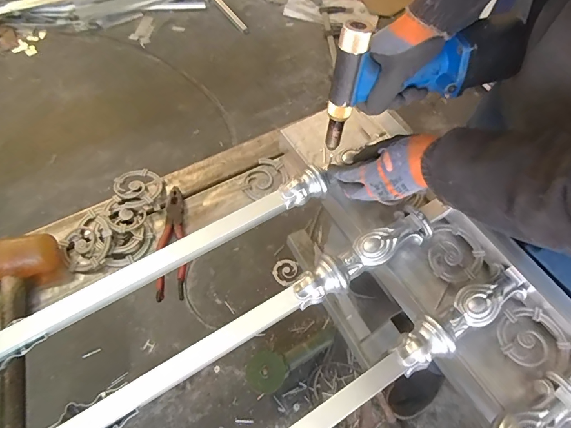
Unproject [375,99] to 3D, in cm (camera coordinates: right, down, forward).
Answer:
(11.2, -14.3, 47.3)

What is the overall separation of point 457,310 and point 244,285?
81.0cm

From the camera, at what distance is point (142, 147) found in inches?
55.76

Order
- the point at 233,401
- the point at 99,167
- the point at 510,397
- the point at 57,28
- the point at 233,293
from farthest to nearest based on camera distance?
the point at 57,28
the point at 99,167
the point at 233,293
the point at 233,401
the point at 510,397

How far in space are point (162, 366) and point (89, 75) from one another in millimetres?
1531

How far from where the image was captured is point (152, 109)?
5.012 feet

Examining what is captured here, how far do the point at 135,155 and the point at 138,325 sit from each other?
61.7 cm

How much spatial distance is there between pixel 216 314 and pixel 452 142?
0.92 m

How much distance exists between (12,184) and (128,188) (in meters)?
0.95

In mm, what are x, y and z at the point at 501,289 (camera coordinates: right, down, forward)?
(282, 99, 493)

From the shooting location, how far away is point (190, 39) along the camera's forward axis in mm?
1712

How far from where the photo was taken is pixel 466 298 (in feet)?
1.59

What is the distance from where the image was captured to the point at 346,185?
21.12 inches

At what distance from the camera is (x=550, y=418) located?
42.4cm

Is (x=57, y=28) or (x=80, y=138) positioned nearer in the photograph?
(x=80, y=138)

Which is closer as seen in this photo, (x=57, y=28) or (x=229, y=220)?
(x=229, y=220)

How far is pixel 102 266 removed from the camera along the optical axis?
592 millimetres

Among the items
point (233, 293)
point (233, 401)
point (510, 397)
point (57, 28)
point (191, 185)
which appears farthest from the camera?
point (57, 28)

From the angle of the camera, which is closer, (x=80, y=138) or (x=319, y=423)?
(x=319, y=423)

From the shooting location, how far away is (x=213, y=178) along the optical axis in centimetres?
67.6

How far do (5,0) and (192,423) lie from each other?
194.2 cm

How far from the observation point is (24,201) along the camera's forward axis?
1303mm

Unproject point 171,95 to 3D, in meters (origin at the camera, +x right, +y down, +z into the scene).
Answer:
(-0.464, -0.486, 1.564)
